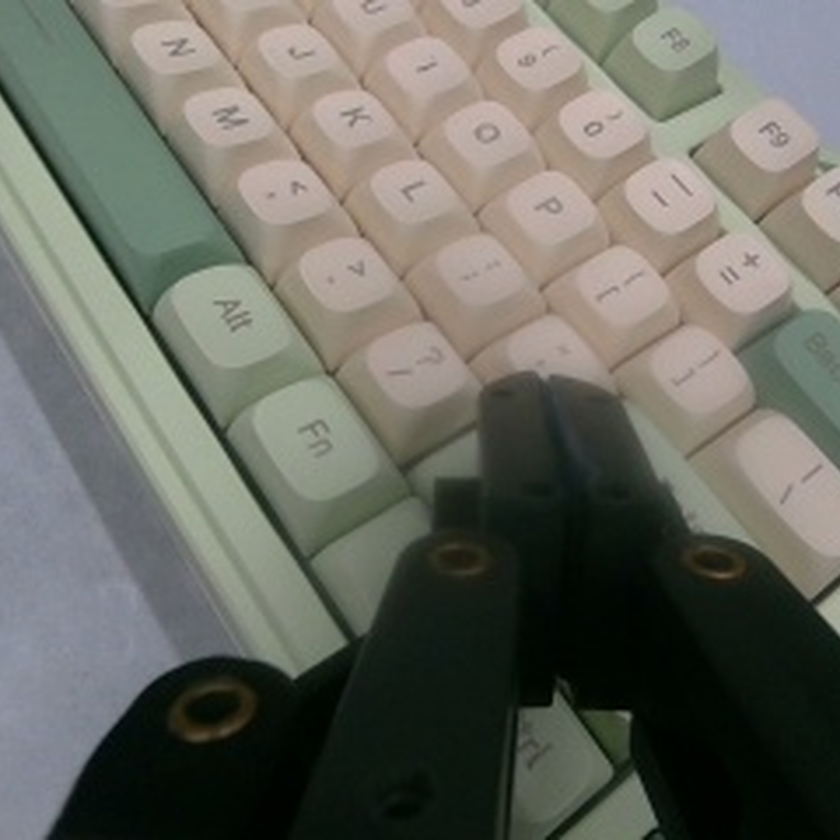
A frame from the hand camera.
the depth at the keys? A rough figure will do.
5 inches
